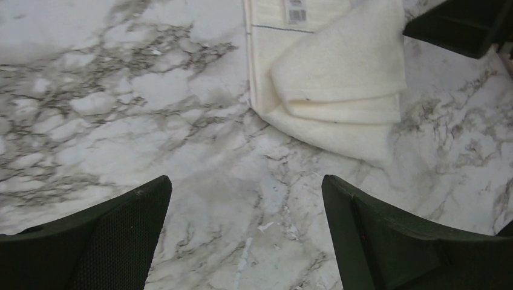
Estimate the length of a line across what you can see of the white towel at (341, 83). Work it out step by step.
True span ≈ 17.7 cm
Edge pixels: (250, 83), (405, 83)
Span in pixels = 405 - 250 = 155 px
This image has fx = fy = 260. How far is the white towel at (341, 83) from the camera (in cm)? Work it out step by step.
Distance from the camera = focal length * true span / span in pixels = 260 * 17.7 / 155 = 29.7 cm
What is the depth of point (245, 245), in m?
0.276
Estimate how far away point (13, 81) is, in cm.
24.3
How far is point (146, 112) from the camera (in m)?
0.271
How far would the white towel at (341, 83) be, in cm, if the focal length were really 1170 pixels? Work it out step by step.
Distance from the camera = focal length * true span / span in pixels = 1170 * 17.7 / 155 = 133.6 cm
